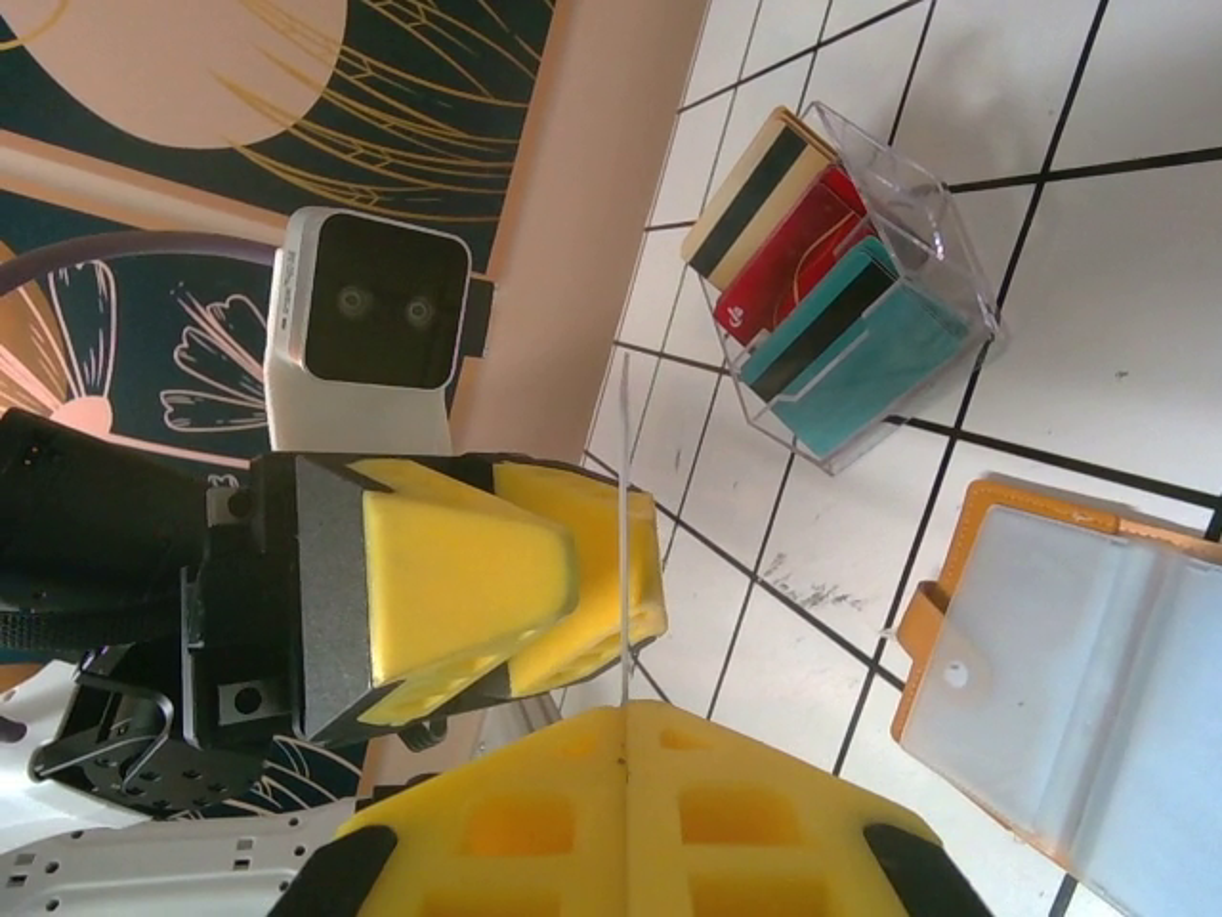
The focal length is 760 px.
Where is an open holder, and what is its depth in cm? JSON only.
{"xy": [1070, 709], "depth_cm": 22.1}
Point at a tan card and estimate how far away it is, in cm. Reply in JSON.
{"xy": [755, 182], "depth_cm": 34.1}
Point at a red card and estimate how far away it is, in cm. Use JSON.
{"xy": [793, 237], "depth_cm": 32.5}
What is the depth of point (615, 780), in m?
0.071
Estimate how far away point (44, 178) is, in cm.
57.4
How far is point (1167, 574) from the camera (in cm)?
20.5
